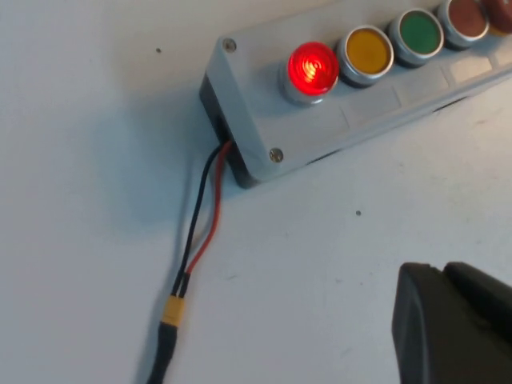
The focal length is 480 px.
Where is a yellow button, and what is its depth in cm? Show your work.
Position in the image: (369, 51)
Edges: (369, 29), (369, 74)
Size in pixels = 74 - 29 = 45 px
True size ≈ 2.4 cm
Depth = focal length * true size / size in pixels = 480 * 2.4 / 45 = 25.6 cm
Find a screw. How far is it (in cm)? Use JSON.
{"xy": [276, 154], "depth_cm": 24.0}
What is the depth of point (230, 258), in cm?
29.4
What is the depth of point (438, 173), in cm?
33.7
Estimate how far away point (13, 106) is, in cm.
28.0
